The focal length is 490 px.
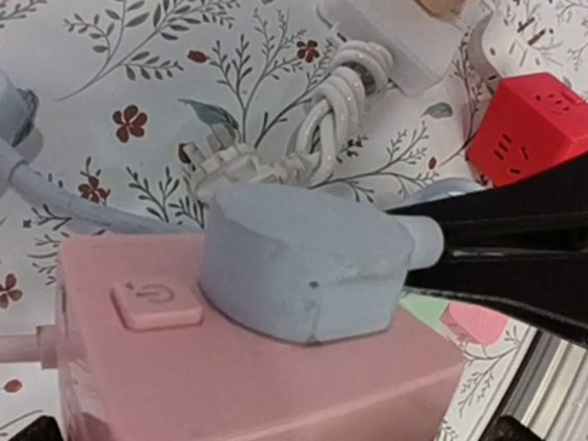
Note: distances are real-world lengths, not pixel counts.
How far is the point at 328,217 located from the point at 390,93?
21.1 centimetres

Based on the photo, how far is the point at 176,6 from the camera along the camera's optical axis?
222 mm

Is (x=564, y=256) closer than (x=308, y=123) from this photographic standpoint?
Yes

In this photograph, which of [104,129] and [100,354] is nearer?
[100,354]

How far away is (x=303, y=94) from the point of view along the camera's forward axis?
24.9cm

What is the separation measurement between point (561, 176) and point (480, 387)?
241 mm

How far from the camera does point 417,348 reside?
0.079 meters

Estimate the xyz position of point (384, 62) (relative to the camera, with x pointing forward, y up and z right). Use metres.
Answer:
(0.240, 0.082, 0.047)

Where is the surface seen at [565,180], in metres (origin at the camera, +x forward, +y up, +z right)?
(0.090, 0.008, 0.056)

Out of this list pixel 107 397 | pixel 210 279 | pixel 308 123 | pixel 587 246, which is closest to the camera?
pixel 107 397

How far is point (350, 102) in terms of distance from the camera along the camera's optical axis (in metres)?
0.222

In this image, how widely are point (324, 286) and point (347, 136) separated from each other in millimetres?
165

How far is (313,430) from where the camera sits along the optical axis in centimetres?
6.0

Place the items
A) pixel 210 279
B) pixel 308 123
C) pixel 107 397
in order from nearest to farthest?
pixel 107 397 < pixel 210 279 < pixel 308 123

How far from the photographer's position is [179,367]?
0.061 meters

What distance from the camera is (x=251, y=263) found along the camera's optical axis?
7.0cm

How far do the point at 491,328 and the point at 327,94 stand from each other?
173 millimetres

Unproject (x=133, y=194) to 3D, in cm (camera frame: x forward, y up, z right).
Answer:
(20.9, 1.1, -7.1)

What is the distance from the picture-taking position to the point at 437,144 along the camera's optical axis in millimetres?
287

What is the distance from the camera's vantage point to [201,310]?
74 mm

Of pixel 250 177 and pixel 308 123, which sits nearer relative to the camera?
pixel 250 177

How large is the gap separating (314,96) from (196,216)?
82 mm

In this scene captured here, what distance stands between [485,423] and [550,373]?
0.075 meters
